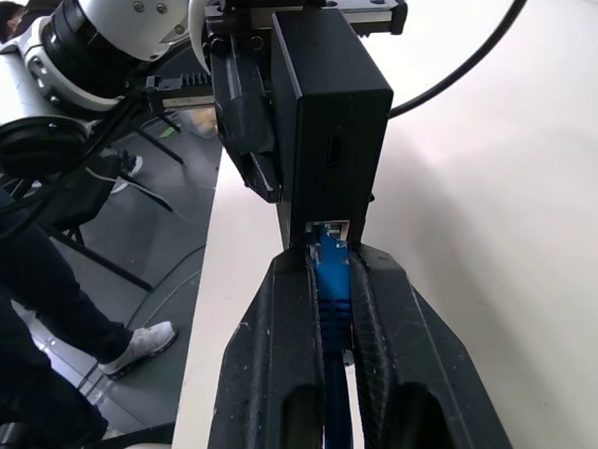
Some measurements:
The distance from the camera to the small black box seen at [328, 114] is 0.08 meters.
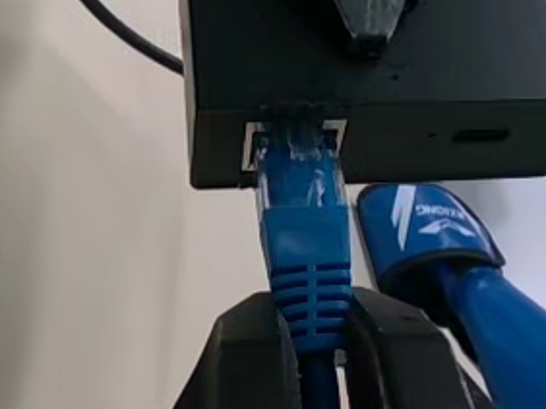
The distance from the camera to pixel [210, 2] is 0.11 meters.
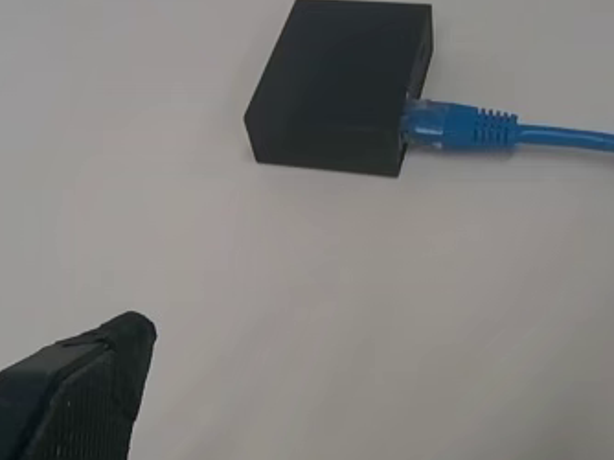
The distance from the camera to the box seen at [342, 83] is 0.21 meters.
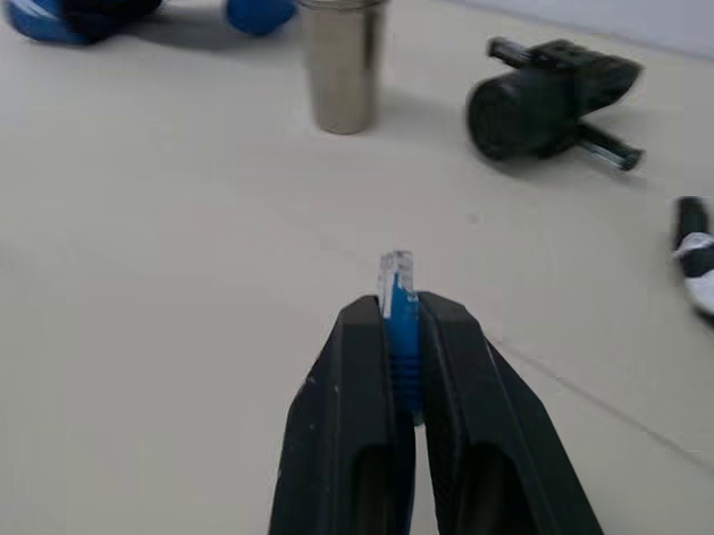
The distance from the camera to pixel [486, 103] is 0.27 meters.
